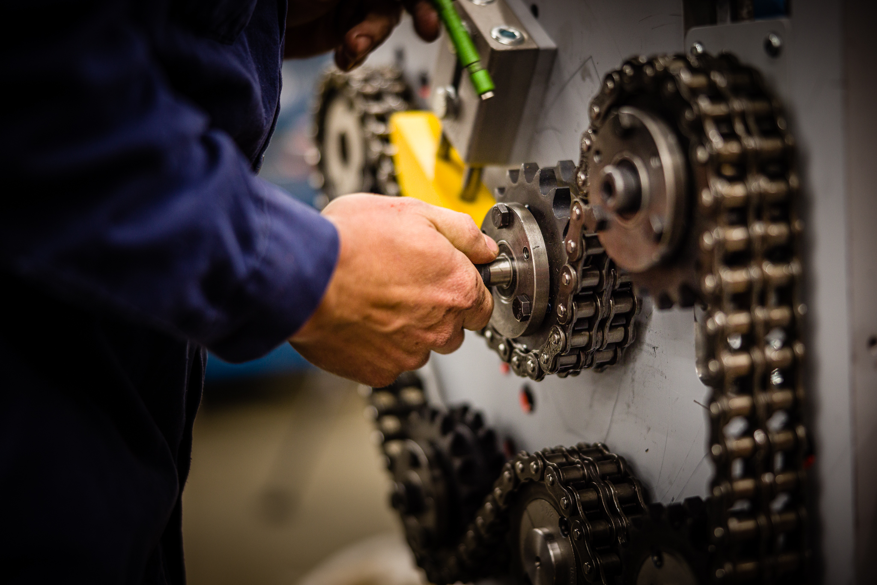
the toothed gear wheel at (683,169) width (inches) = 5.0
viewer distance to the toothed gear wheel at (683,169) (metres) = 0.489
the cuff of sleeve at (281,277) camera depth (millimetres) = 505
